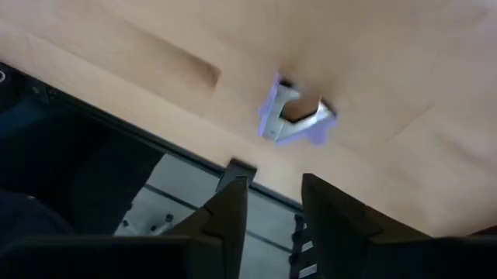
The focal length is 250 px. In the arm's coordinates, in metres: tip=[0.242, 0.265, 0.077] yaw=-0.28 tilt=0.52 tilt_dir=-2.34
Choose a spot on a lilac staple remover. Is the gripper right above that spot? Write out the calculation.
Lilac staple remover: at (299, 127)
Where the gripper would land: (297, 85)
Error right in the picture ≈ 0.006 m
Error up in the picture ≈ -0.023 m
Picture right, in the arm's axes = (cos(yaw), sin(yaw)) = (cos(-0.28), sin(-0.28)) = (0.961, -0.276)
Picture up, in the arm's axes = (-sin(yaw), cos(yaw)) = (0.276, 0.961)
Move = error right * picture right + error up * picture up = 0.006 * (0.961, -0.276) + (-0.023) * (0.276, 0.961) = (-0.001, -0.024) m
New position = tip + move = (0.242, 0.265) + (-0.001, -0.024) = (0.241, 0.241) m
Length of the move = sqrt((-0.001)^2 + (-0.024)^2) = 0.024 m
Lined up (within 0.02 m)? 0.024 >= 0.02, so no
